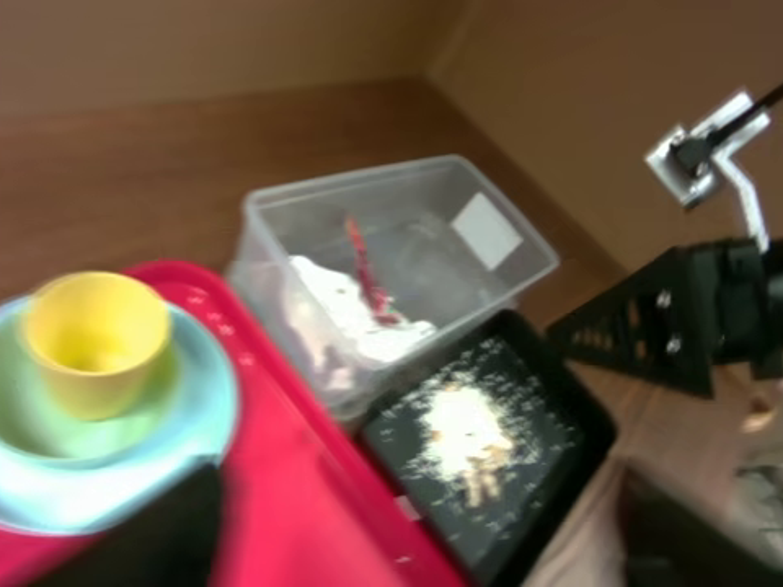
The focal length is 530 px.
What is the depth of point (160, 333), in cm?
33.1
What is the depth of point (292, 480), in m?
0.41
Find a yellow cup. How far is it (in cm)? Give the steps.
Location: (97, 335)
Edges: (66, 275), (136, 398)
Apparent size = √((136 − 66)² + (398 − 275)²) = 142 px
Actual size ≈ 8.9 cm
Distance = focal length × actual size ÷ apparent size = 530 × 8.9 ÷ 142 = 33.2 cm
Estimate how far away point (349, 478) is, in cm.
42.8
